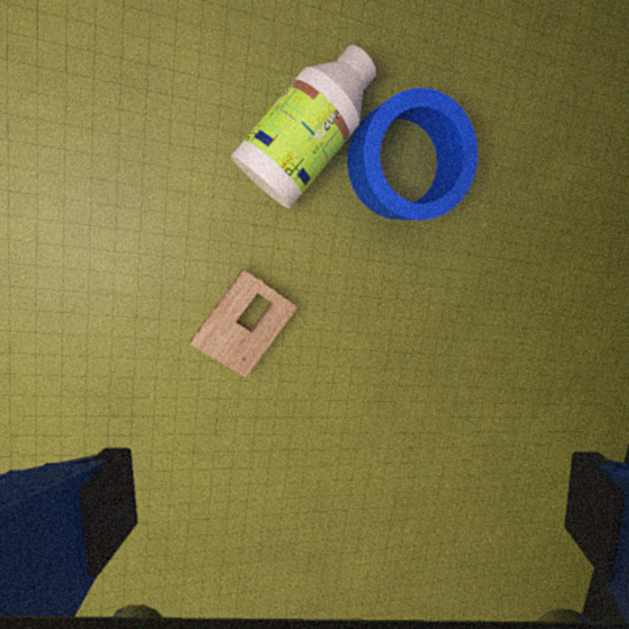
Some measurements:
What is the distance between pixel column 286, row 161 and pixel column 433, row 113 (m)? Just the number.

0.14

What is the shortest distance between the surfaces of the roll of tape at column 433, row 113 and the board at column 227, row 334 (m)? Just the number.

0.11

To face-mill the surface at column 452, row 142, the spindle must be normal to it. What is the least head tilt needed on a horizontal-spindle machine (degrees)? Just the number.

0

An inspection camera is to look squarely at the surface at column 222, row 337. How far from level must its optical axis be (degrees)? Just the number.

90

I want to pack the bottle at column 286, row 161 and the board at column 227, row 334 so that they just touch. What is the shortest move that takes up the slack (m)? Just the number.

0.06

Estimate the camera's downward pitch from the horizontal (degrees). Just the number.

73

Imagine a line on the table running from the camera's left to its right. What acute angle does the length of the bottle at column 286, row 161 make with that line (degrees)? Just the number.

50

